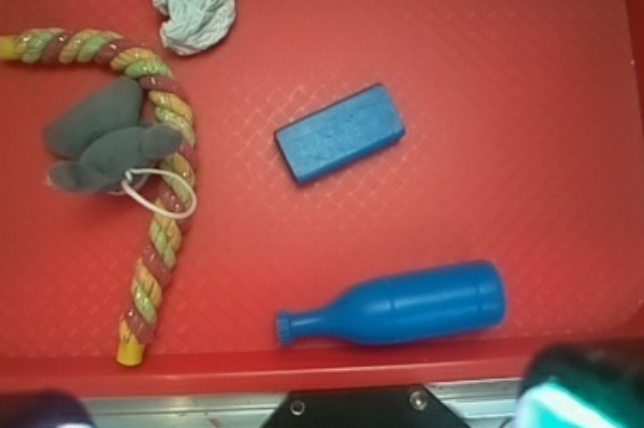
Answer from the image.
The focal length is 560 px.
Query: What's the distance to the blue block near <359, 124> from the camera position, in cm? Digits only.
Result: 28.1
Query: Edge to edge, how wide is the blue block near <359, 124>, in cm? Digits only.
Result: 3.0
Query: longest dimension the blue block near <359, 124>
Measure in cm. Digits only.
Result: 6.0
